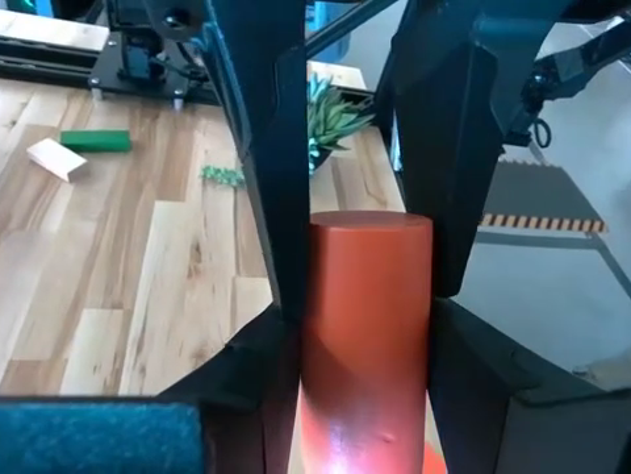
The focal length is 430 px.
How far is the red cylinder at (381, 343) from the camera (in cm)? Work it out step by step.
Real size: about 2.6 cm
Edge pixels: (304, 340), (426, 345)
Size in pixels = sqrt((426 - 304)^2 + (345 - 340)^2) = 122 px
Distance from the camera = focal length * real size / size in pixels = 430 * 2.6 / 122 = 9.2 cm
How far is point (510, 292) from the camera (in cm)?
166.2
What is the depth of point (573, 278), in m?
1.801
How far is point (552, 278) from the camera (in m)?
1.772
